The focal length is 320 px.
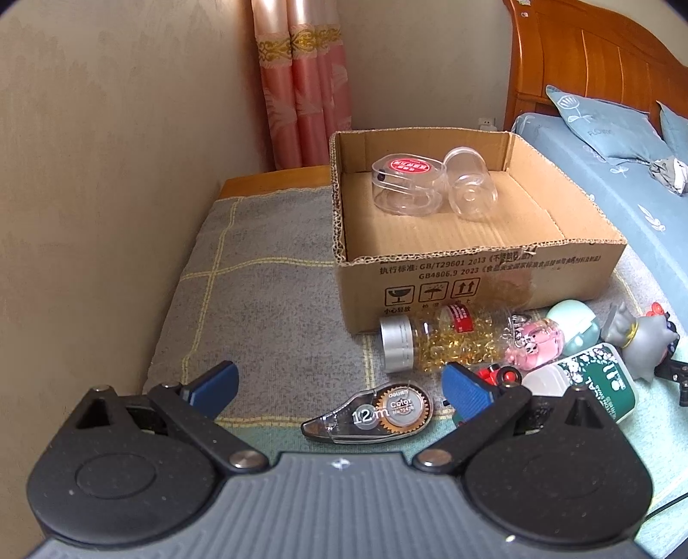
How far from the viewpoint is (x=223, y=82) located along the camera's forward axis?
17.12 inches

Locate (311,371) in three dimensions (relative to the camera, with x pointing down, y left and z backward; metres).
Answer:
(0.061, 0.021, -0.230)

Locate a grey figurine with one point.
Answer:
[645, 342]

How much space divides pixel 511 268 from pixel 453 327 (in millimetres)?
61

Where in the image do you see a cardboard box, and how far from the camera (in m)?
(473, 275), 0.205 m

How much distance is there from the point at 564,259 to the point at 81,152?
373mm

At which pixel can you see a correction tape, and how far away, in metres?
(374, 413), 0.196 metres

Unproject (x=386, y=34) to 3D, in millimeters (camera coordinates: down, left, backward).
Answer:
(-1003, -184, -963)

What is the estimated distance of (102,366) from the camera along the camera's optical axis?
18.8cm

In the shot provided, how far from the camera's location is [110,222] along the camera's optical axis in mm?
209

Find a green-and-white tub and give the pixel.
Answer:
[589,383]

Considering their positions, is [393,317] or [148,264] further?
[148,264]

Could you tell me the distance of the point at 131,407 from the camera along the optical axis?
3.12 inches

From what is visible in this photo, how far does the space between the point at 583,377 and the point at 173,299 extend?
359 mm

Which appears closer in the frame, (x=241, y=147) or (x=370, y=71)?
(x=241, y=147)

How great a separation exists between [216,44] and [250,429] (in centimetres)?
55.1

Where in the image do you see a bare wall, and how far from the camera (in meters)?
[108, 172], 0.200 meters

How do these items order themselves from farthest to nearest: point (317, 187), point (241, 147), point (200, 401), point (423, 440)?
point (241, 147) > point (317, 187) > point (423, 440) > point (200, 401)

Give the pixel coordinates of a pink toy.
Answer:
(535, 344)

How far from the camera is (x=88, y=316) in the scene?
0.181 meters

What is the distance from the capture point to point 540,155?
12.02 inches

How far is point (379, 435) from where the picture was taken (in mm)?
187

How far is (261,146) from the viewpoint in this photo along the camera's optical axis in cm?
67.1
